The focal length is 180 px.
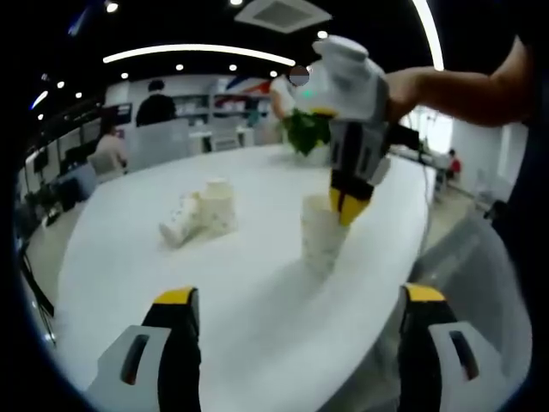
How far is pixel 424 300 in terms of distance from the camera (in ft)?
0.22

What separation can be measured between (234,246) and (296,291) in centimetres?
14.6

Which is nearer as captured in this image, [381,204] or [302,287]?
[302,287]

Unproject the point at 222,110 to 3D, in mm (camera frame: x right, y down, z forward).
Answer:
(-1593, -2788, 4722)

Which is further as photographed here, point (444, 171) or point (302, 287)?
point (444, 171)

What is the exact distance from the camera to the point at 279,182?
0.63 m

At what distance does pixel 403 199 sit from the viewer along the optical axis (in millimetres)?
540

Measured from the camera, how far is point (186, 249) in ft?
1.03

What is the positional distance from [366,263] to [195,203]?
13.53 inches

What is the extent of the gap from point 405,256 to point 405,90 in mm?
306

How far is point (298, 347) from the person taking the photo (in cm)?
16.2

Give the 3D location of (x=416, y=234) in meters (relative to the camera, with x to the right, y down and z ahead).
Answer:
(0.351, 0.069, 0.353)

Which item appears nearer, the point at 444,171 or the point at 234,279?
the point at 234,279

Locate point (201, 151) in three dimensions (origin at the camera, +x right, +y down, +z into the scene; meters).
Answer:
(-1.167, -0.853, 2.656)

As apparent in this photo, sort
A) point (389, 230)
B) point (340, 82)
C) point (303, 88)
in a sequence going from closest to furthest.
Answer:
point (340, 82)
point (303, 88)
point (389, 230)

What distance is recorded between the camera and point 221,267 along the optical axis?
11.01 inches

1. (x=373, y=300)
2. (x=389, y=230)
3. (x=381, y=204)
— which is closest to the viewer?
(x=373, y=300)

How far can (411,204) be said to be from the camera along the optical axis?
511 millimetres

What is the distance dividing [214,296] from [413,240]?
1.399ft

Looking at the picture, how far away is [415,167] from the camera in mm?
1200

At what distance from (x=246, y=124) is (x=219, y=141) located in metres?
2.48

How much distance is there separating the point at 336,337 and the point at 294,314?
0.06 m

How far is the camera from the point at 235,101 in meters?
4.87
